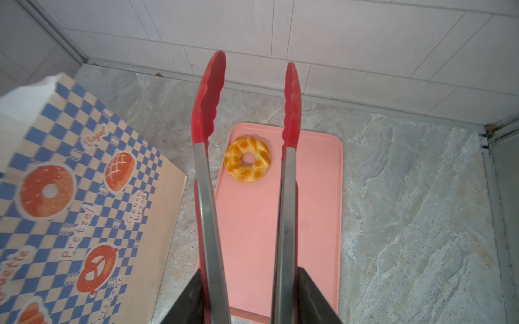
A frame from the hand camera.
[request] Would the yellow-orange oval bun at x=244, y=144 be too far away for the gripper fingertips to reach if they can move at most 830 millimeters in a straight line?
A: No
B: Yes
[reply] A
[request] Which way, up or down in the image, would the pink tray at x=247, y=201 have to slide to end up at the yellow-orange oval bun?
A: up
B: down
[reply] A
